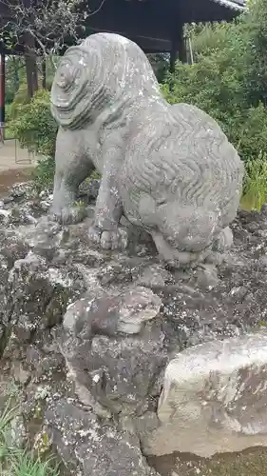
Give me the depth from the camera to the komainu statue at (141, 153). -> 2.69 meters
